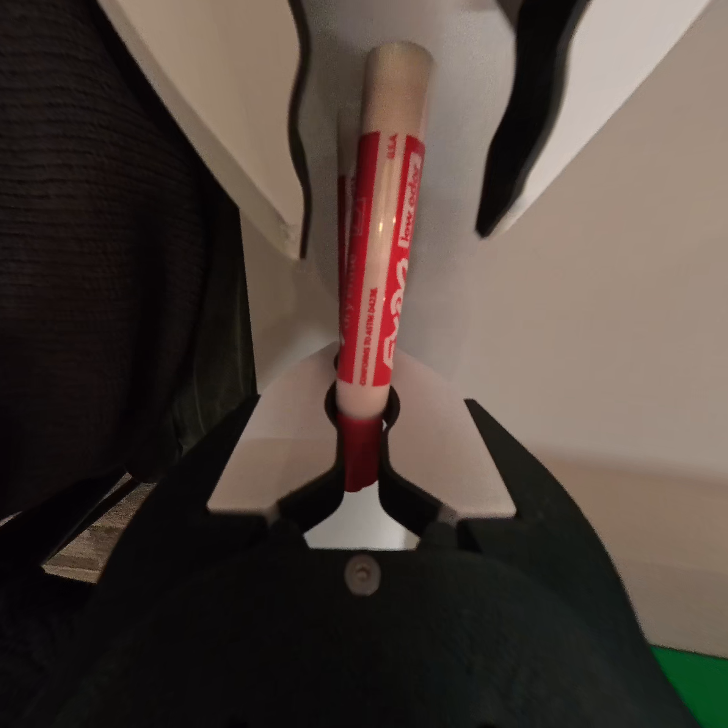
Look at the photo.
When the point at <289, 375> and the point at <106, 20> are compared by distance to the camera, the closer is the point at <289, 375>.
Between the point at <13, 110> and the point at <365, 314>, the object deeper in the scene is the point at <13, 110>.
Along the camera's viewing axis, the point at <175, 117> is 4.9 cm out.
The point at <361, 460> sits 9.6 cm from the camera.
From where the picture was taken, the point at <665, 151> is about 13.8 cm away.
The real-world distance between the point at <665, 151> and the point at <175, 117> is approximately 19.6 cm.
